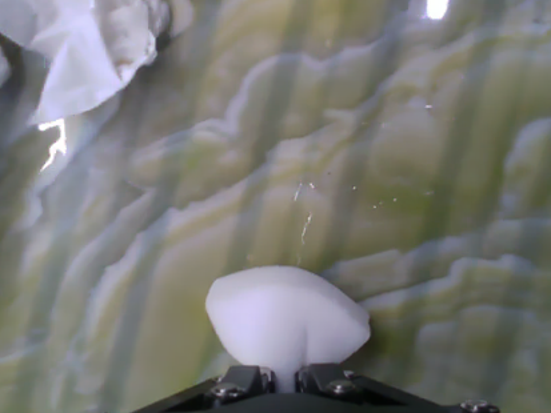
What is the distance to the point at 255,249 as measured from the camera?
0.268 metres

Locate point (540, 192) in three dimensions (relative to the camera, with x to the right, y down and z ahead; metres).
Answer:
(0.113, -0.006, 0.254)

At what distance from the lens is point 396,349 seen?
10.29 inches

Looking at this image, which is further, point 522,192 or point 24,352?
point 24,352

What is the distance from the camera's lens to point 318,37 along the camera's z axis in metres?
0.263

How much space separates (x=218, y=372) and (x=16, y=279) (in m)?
0.101

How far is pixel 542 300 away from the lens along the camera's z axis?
0.254 m

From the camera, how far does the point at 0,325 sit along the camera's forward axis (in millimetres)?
280

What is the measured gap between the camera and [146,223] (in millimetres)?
273

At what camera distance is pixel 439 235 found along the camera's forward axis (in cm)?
25.9

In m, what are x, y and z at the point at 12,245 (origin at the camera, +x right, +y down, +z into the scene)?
(-0.119, 0.018, 0.279)

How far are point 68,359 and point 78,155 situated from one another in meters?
0.092

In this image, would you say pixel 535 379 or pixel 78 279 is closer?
pixel 535 379

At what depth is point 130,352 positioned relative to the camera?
0.274 m

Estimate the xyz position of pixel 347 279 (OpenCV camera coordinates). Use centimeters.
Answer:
(3.2, 3.2, 26.3)

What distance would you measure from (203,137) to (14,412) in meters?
0.152

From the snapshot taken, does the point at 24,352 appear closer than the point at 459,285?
No

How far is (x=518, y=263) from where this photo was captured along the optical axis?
0.255m

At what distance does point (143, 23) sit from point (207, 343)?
0.142 meters

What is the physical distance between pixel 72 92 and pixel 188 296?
10.0 centimetres

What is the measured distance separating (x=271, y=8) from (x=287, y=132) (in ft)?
0.180
